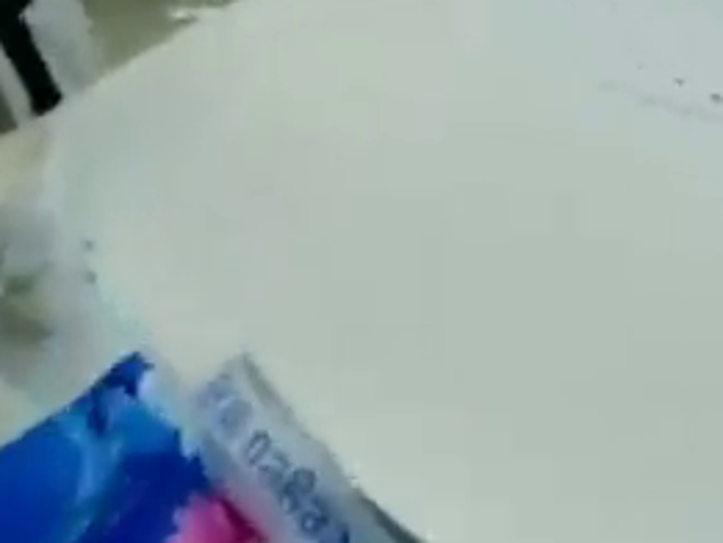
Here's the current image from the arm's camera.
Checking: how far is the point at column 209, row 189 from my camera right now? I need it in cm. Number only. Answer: 31.9
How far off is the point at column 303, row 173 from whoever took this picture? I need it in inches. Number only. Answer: 12.4
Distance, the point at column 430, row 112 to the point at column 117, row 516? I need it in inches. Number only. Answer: 11.2
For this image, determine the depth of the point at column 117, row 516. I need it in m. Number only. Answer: 0.141
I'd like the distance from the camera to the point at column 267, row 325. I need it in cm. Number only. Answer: 23.5
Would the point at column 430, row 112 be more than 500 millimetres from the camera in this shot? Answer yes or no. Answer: no
